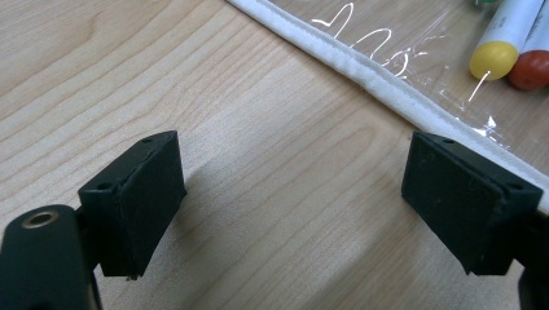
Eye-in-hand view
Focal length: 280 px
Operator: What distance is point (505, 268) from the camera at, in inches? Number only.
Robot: 2.6
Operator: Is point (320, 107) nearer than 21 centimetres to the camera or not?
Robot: Yes
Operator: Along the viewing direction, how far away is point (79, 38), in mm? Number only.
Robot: 129
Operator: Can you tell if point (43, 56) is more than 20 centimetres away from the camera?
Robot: No
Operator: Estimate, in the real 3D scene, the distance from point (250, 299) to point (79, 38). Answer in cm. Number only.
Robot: 13.6
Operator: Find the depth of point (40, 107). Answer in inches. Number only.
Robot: 4.5
